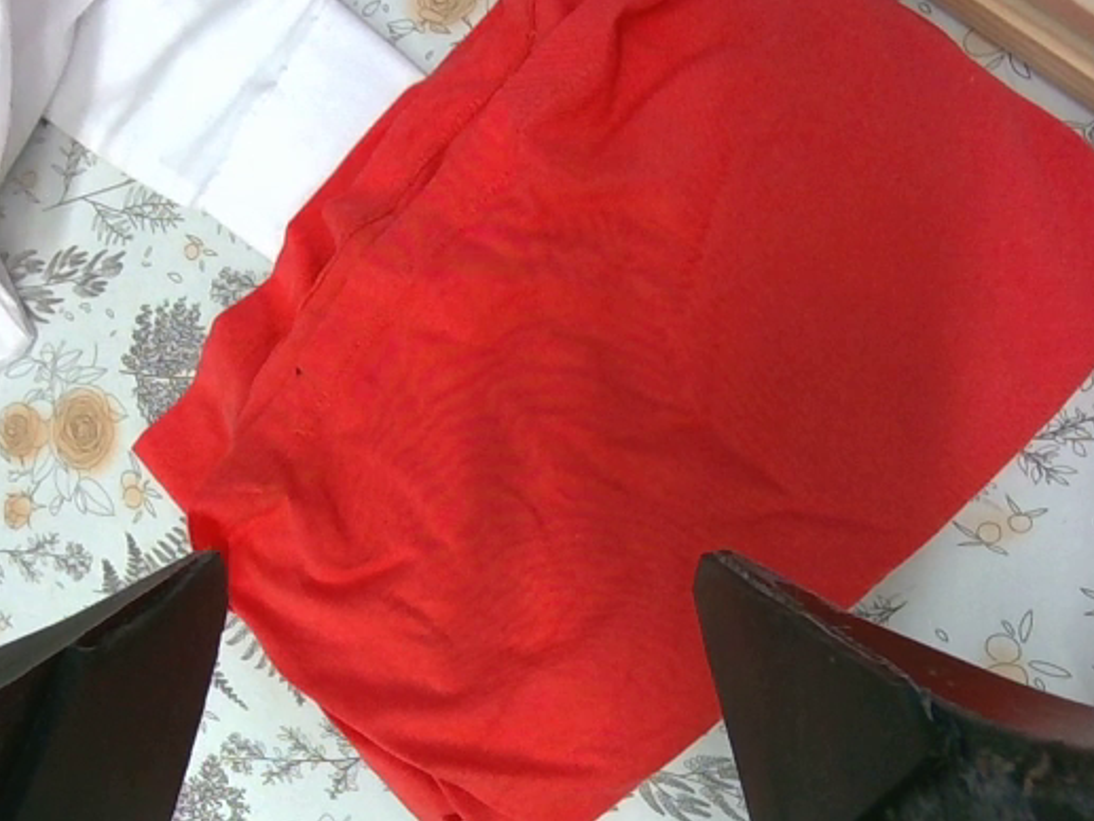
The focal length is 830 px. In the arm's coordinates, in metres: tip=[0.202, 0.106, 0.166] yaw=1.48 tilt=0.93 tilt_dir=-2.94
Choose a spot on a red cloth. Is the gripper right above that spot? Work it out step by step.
Red cloth: at (669, 322)
Going straight down, the gripper lands at: (615, 515)
Error right in the picture: about 0.018 m
Error up in the picture: about 0.064 m
Picture right, in the arm's axes = (cos(yaw), sin(yaw)) = (cos(1.48), sin(1.48)) = (0.091, 0.996)
Picture up, in the arm's axes = (-sin(yaw), cos(yaw)) = (-0.996, 0.091)
Move = error right * picture right + error up * picture up = 0.018 * (0.091, 0.996) + 0.064 * (-0.996, 0.091) = (-0.062, 0.024) m
New position = tip + move = (0.202, 0.106) + (-0.062, 0.024) = (0.140, 0.130) m
Distance to move = sqrt((-0.062)^2 + 0.024^2) = 0.066 m
Lined up (within 0.02 m)? 0.066 >= 0.02, so no
